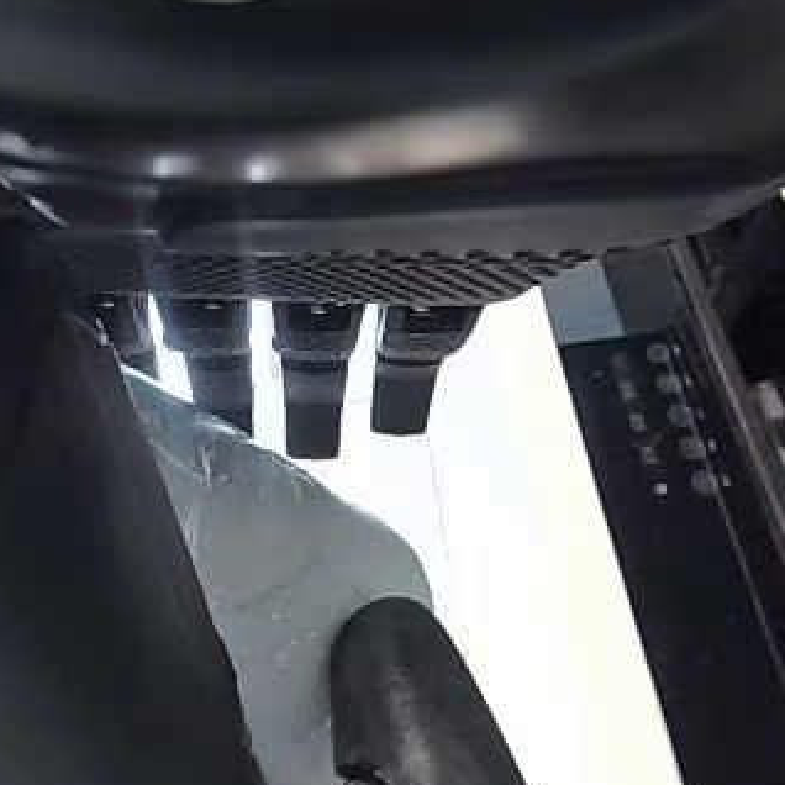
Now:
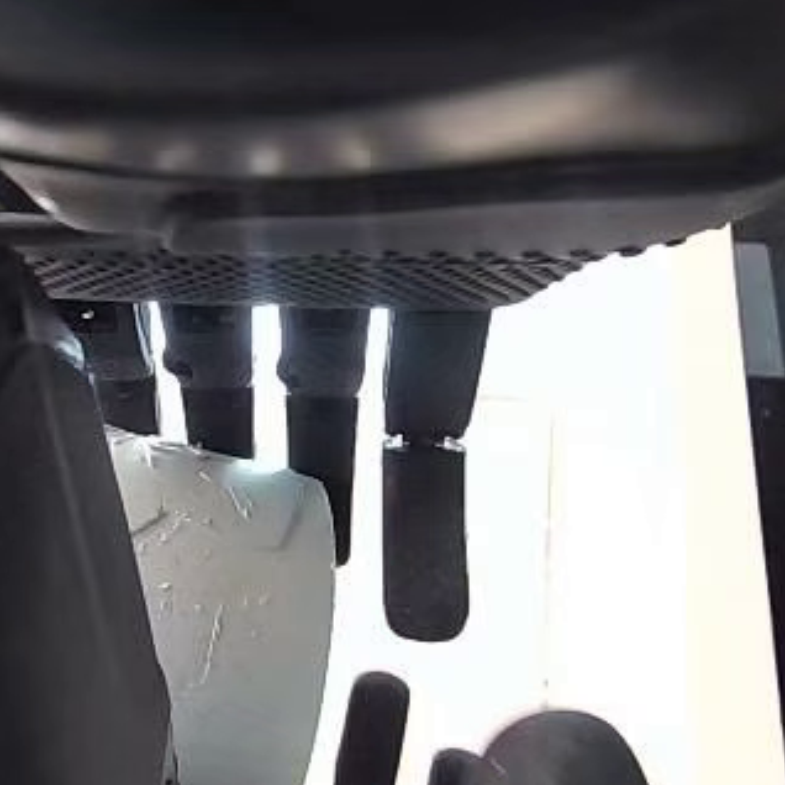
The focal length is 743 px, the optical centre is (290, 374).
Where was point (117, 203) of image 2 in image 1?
on the gripper
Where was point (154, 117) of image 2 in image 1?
on the gripper
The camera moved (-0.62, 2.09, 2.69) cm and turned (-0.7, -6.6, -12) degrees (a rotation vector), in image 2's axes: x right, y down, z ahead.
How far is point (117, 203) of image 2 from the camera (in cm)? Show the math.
Match in image 1: it moves with the camera, so can't triangulate
Depth ≈ 6.3 cm
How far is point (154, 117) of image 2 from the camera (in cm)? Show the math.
Match in image 1: it moves with the camera, so can't triangulate
Depth ≈ 5.5 cm
